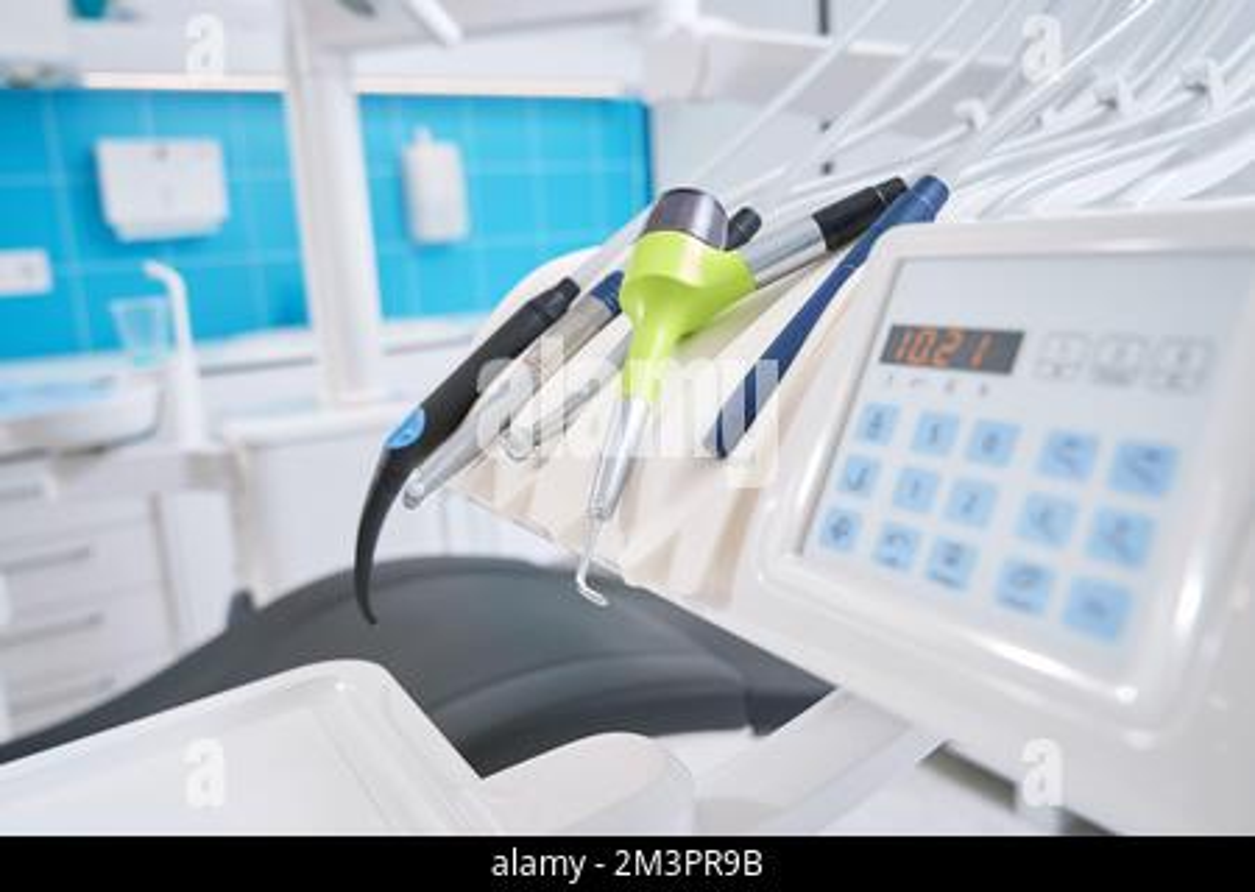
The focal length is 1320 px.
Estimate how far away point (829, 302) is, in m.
0.53
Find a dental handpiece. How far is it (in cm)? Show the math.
Position in the image: (759, 274)
Endpoints: (575, 581), (893, 179)
Apparent size = sqrt((893 - 575)^2 + (581 - 179)^2) = 513 px
Actual size: about 22.6 cm
Distance from the camera = focal length * actual size / apparent size = 1320 * 22.6 / 513 = 58.2 cm
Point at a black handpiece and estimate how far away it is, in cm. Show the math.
Position in the image: (447, 419)
Endpoints: (355, 592), (561, 280)
Apparent size = sqrt((561 - 355)^2 + (592 - 280)^2) = 374 px
Actual size: about 17.7 cm
Distance from the camera = focal length * actual size / apparent size = 1320 * 17.7 / 374 = 62.5 cm
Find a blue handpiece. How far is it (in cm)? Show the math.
Position in the image: (812, 313)
Endpoints: (706, 447), (932, 177)
Apparent size = sqrt((932 - 706)^2 + (447 - 177)^2) = 352 px
Actual size: about 13.9 cm
Distance from the camera = focal length * actual size / apparent size = 1320 * 13.9 / 352 = 52.1 cm
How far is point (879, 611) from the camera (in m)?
0.44
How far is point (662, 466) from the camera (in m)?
0.52
